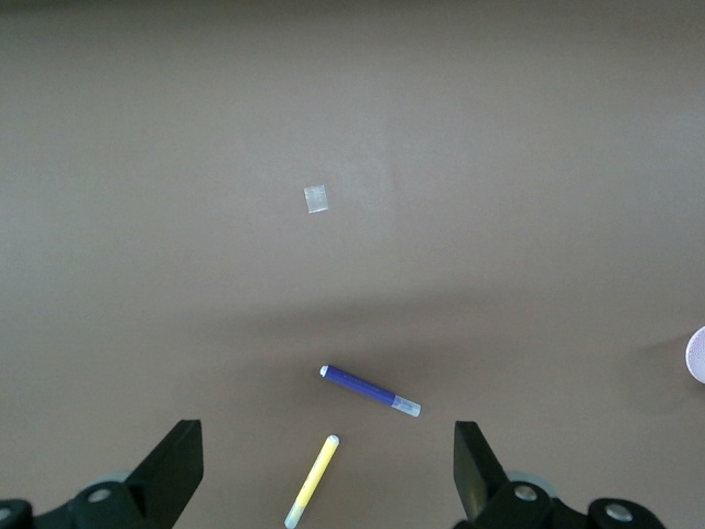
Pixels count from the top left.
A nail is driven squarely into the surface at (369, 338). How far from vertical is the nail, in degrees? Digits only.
0

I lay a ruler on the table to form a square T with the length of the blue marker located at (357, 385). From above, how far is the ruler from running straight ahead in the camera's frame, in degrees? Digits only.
26

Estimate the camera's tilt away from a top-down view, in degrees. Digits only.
5

